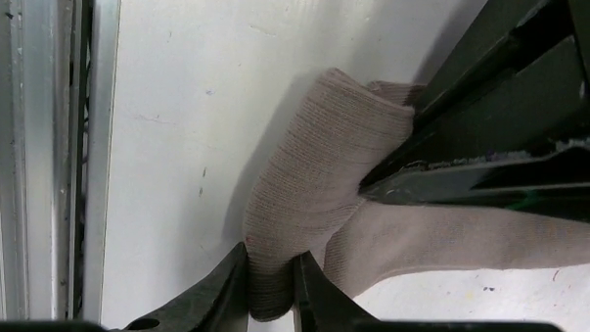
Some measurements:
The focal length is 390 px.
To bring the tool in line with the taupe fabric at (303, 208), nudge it right.
